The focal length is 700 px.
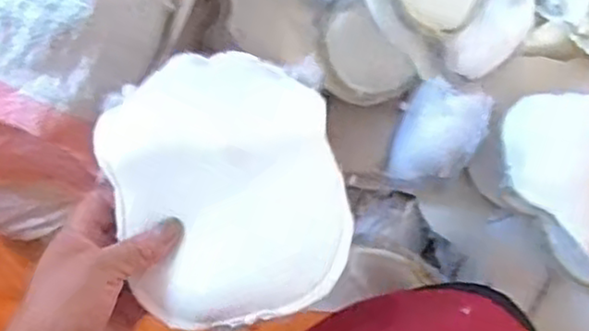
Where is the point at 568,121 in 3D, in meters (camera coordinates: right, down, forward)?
(0.238, -0.038, 0.605)

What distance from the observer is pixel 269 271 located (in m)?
0.430

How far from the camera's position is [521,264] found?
619 mm

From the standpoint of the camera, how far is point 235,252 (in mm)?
430

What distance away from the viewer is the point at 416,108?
62.5cm

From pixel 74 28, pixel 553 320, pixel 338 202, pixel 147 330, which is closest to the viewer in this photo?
pixel 338 202

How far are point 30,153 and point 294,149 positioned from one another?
245 mm

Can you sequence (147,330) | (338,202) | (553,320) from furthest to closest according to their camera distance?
(553,320) > (147,330) > (338,202)

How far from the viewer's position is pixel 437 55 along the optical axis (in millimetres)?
580

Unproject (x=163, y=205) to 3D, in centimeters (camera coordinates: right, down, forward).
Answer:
(-8.3, 2.5, 44.1)

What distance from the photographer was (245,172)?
1.381 ft

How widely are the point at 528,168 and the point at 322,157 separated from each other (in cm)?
23.3

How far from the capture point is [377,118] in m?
0.645

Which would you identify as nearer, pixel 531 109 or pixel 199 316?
pixel 199 316

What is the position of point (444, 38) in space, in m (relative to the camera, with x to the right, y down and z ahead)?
(0.124, -0.106, 0.579)

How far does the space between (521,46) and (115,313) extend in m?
0.424

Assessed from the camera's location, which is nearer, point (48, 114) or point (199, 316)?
point (199, 316)

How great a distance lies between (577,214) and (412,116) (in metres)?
0.161

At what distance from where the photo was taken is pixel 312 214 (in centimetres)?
42.4

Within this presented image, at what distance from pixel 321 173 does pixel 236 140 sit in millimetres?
55

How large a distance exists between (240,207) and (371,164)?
24.8 centimetres

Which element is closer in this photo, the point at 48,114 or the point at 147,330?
the point at 48,114

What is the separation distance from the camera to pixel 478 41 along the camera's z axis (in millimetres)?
583
